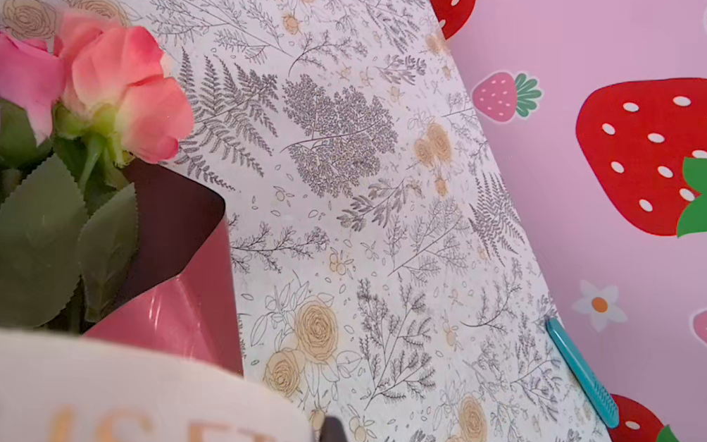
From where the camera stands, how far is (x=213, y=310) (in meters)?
0.21

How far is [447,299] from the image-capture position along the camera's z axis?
46.2cm

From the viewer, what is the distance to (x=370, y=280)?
15.44 inches

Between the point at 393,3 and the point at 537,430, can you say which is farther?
the point at 393,3

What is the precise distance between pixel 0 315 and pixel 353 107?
321mm

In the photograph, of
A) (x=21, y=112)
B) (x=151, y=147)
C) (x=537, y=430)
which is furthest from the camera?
(x=537, y=430)

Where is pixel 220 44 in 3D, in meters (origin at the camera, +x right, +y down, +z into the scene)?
(-0.103, -0.127, 0.345)

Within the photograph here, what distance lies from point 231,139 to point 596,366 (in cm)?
57.5

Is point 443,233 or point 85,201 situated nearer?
point 85,201

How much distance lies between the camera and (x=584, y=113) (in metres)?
0.61

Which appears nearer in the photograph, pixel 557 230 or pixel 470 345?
pixel 470 345

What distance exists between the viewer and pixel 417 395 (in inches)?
15.57

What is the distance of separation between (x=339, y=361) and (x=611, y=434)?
0.50m

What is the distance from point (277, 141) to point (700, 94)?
47.3 cm

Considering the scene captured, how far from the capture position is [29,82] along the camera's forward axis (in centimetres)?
20.1

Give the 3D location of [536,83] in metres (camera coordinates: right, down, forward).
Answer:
(0.242, -0.173, 0.636)

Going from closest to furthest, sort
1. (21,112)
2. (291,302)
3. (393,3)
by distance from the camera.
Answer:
(21,112), (291,302), (393,3)

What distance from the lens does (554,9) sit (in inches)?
23.75

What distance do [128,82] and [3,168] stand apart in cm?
6.8

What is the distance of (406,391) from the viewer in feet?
1.27

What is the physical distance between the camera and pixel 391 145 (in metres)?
0.47

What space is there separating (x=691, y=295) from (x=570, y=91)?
25.8 centimetres

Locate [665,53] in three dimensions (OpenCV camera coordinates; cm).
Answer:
(34.8, -17.8, 54.3)
